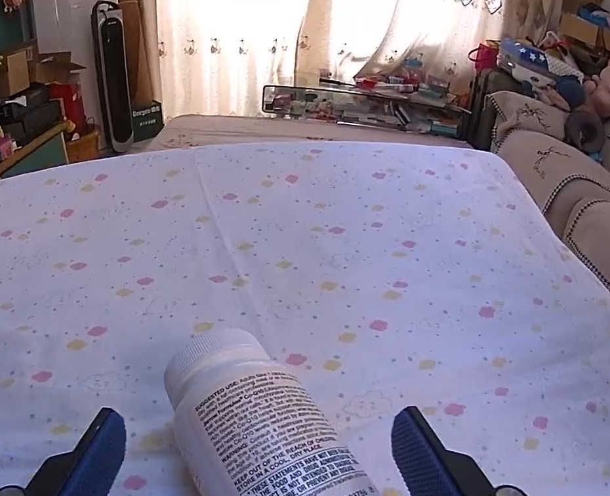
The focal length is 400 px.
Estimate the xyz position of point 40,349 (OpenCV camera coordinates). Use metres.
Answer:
(-0.129, 0.046, 0.163)

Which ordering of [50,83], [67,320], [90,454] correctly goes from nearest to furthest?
[90,454] < [67,320] < [50,83]

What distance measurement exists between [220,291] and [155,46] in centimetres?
267.8

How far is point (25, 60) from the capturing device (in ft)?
4.69

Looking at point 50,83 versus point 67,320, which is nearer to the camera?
point 67,320

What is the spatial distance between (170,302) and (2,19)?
243.3cm

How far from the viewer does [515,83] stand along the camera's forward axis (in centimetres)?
192.0

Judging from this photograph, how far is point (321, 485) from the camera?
0.284ft

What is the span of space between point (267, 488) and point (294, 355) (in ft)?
0.31

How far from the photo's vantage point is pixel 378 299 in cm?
21.6

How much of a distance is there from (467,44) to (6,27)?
2.82 meters

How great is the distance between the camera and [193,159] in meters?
0.31

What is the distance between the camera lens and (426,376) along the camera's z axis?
0.18 meters

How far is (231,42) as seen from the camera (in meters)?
2.40

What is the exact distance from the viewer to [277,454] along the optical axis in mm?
93

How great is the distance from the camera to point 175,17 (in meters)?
2.26

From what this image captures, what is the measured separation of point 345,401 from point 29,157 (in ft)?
5.99

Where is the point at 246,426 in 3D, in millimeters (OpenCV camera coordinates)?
(-15, 47, 100)

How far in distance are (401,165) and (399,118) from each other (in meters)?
2.16

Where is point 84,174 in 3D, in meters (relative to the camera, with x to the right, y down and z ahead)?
(-0.171, -0.064, 0.283)

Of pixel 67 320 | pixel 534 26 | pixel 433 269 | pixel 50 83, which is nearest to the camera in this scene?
pixel 67 320

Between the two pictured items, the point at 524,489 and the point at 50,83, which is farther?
the point at 50,83

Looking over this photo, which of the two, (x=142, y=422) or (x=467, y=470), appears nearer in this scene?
(x=467, y=470)
